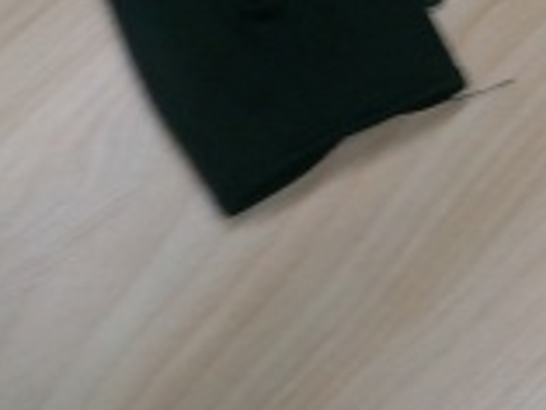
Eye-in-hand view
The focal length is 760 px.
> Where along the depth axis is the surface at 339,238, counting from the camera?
Around 229 millimeters.
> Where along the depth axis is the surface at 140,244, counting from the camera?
Around 226 millimeters.
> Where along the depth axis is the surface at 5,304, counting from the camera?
Around 218 millimeters.
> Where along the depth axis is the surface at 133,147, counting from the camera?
Around 237 millimeters.
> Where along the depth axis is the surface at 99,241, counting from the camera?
Around 226 millimeters.
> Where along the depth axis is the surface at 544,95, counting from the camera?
Around 250 millimeters.
